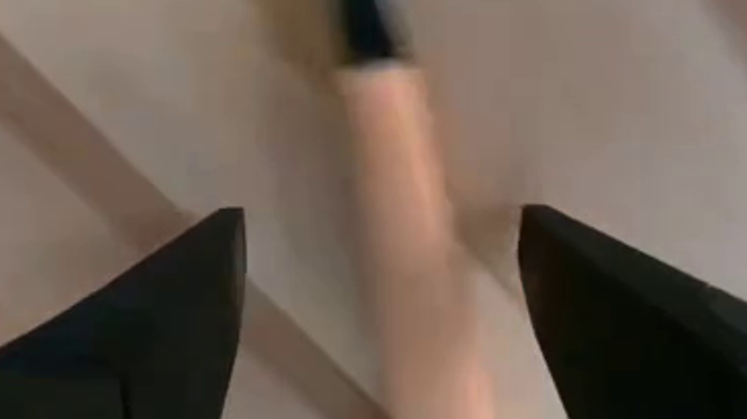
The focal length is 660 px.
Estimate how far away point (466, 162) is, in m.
0.117
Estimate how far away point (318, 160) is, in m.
0.118
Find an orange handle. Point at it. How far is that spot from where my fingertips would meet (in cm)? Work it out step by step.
Where the fingertips would meet: at (392, 232), depth: about 10.9 cm
Orange handle: at (434, 371), depth: about 12.6 cm
Ahead = object depth - fingertip depth = 12.6 - 10.9 = 1.7 cm
Right of the fingertips: about 1.0 cm
Down from the fingertips: about 3.0 cm
Total distance = sqrt(ahead^2 + right^2 + down^2) = sqrt(1.7^2 + 1.0^2 + 3.0^2) = 3.6 cm
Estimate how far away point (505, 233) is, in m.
0.123
